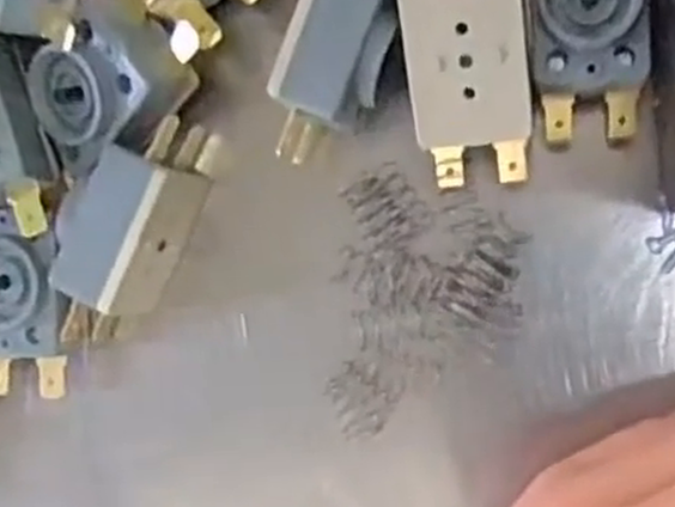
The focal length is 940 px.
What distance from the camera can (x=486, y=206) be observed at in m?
0.23

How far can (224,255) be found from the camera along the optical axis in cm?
24.7

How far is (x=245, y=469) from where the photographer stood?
0.24m

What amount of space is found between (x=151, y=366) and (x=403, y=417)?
0.07 meters

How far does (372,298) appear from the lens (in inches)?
9.09

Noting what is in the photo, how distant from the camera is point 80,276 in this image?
8.86 inches

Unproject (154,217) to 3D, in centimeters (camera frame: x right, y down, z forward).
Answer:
(-4.2, -0.8, 22.8)

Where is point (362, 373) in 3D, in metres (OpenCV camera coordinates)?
(0.006, 0.030, 0.230)

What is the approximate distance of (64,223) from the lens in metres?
0.23

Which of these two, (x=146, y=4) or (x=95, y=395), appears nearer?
(x=146, y=4)

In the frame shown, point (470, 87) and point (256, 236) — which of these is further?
point (256, 236)

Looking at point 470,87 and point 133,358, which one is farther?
point 133,358

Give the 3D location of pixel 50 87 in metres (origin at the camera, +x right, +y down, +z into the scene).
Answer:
(-0.065, -0.037, 0.228)

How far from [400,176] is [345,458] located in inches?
2.82

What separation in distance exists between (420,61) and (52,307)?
0.348 feet

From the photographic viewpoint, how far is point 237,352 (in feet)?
0.80

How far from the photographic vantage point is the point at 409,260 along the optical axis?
229 millimetres

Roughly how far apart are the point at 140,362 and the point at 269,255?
45 millimetres

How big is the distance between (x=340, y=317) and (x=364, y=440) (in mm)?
31

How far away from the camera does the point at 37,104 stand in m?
0.23

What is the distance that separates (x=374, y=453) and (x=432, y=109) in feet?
0.28
